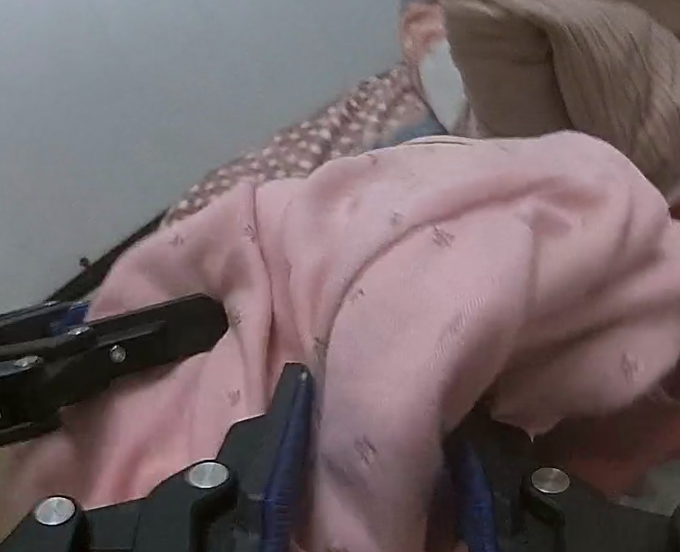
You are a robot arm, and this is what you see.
### Does the camera see the spot at (365, 516) at a greater distance than the spot at (233, 278)?
no

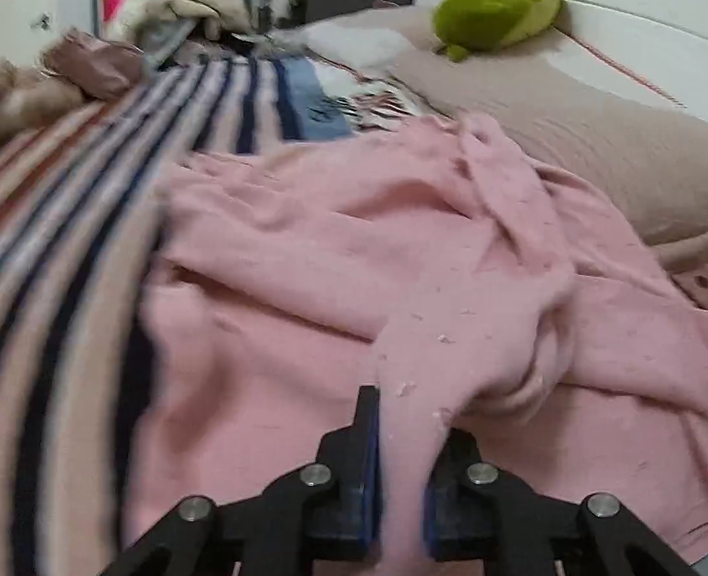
### Does the camera see the spot at (122, 10) at a greater distance than the spot at (571, 539)?
yes

